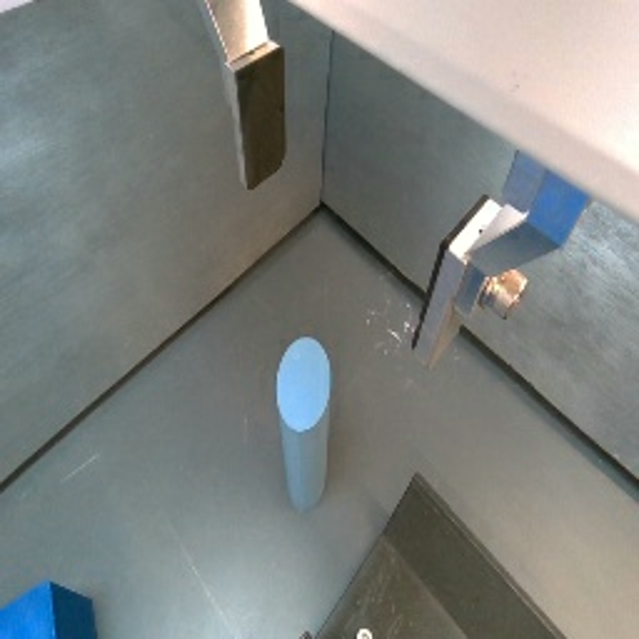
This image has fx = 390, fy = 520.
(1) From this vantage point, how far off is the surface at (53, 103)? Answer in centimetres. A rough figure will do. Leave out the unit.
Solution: 28
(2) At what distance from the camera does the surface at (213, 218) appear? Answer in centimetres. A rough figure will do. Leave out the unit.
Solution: 35
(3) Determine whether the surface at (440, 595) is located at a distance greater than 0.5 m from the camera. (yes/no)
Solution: No
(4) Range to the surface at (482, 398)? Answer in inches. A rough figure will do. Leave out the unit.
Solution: 12
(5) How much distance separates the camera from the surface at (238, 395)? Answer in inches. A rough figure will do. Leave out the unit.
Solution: 13
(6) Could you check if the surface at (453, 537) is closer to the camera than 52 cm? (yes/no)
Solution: Yes
